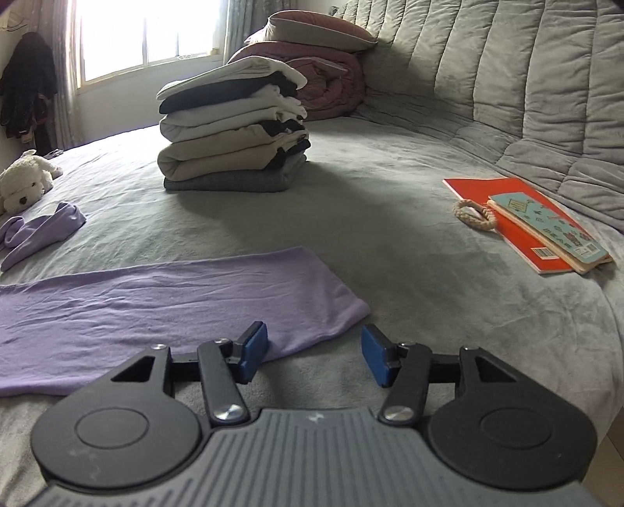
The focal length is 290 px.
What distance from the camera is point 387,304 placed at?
0.187 m

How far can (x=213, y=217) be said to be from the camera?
0.994ft

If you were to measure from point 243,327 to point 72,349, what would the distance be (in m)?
0.127

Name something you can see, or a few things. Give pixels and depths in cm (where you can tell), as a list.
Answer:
- padded headboard (507, 70): 40.1 cm
- lilac cloth (168, 304): 18.5 cm
- rope ring (474, 213)

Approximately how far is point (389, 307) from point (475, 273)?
0.292 ft

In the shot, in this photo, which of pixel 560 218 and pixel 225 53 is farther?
pixel 225 53

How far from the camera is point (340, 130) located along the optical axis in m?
0.724

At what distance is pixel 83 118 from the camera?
1761mm

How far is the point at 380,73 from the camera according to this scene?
823mm

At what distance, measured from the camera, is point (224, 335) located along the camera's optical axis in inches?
6.47

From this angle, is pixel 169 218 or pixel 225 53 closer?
pixel 169 218

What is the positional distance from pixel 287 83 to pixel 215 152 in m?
0.138

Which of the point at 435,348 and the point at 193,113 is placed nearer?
the point at 435,348

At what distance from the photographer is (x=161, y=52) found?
6.114 ft

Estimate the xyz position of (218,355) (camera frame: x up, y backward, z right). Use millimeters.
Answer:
(-31, -86, -31)

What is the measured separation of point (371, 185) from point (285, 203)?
125 mm

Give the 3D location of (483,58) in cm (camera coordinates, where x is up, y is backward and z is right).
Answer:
(45.3, -45.3, 38.1)

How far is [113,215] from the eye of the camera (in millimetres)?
319
